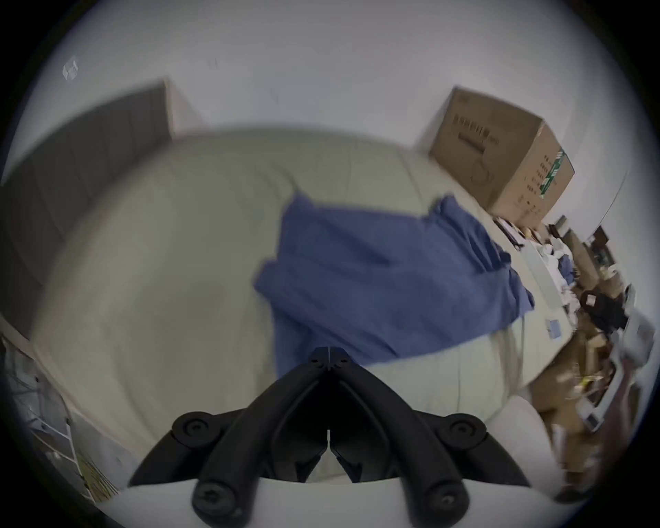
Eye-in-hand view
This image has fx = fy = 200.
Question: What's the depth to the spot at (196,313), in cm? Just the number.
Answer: 19.7

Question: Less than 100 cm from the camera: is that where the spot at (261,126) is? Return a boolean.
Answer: True

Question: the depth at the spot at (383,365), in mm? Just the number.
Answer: 208

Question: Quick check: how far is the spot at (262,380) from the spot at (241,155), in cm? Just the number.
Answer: 52.6

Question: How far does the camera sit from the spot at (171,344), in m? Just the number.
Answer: 0.166

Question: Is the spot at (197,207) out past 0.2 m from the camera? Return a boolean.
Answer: True

